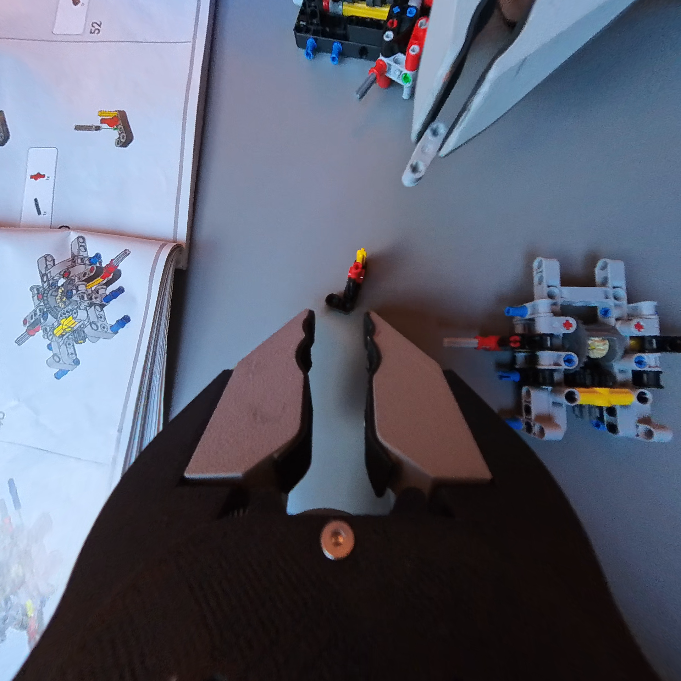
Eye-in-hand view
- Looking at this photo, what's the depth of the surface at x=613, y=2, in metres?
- Around 0.083 metres.
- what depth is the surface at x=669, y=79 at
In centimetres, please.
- The camera is 16.7 centimetres from the surface at x=669, y=79.
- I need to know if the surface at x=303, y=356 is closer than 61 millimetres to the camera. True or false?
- False.
